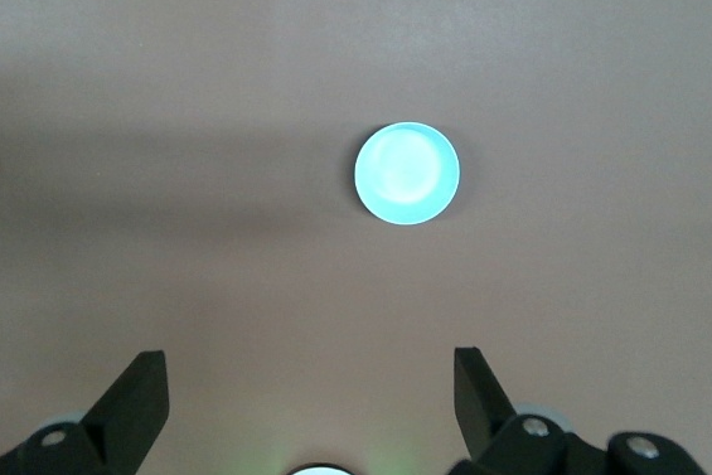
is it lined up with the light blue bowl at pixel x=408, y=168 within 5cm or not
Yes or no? No.
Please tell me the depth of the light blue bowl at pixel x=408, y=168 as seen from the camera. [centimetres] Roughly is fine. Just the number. 59
